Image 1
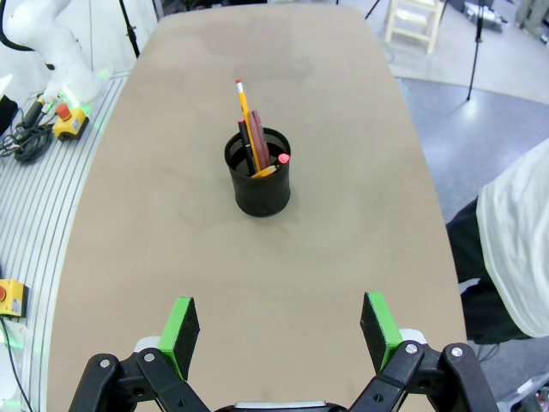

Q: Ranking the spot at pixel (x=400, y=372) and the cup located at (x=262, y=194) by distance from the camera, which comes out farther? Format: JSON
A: {"answer": "cup located at (x=262, y=194)"}
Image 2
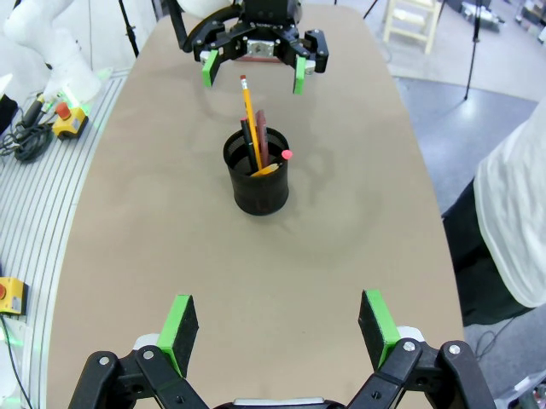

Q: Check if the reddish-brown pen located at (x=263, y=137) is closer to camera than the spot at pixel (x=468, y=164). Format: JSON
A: {"answer": true}
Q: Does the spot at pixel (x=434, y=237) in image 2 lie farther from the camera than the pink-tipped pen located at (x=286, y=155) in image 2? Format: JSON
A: {"answer": true}
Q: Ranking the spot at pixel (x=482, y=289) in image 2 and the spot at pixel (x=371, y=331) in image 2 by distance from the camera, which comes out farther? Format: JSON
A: {"answer": "spot at pixel (x=482, y=289) in image 2"}
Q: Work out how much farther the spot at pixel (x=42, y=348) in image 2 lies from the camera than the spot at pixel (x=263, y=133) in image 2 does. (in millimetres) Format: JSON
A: {"answer_mm": 99}
